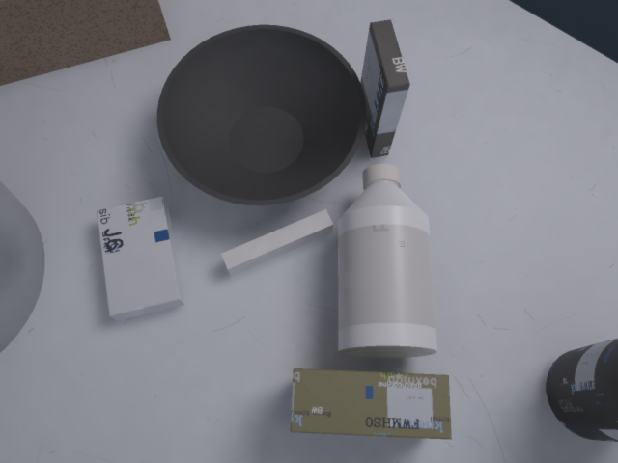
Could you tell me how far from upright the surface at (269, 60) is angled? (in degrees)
45
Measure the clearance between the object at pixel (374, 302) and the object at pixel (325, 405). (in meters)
0.016
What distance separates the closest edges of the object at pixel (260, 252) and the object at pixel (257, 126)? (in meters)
0.022
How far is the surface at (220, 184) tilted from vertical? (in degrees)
42
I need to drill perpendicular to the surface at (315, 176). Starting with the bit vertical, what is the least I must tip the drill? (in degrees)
48
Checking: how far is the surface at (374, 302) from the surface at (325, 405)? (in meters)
0.074
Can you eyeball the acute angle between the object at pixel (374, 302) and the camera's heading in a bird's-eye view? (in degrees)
0
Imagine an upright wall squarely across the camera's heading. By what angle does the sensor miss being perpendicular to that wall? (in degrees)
20
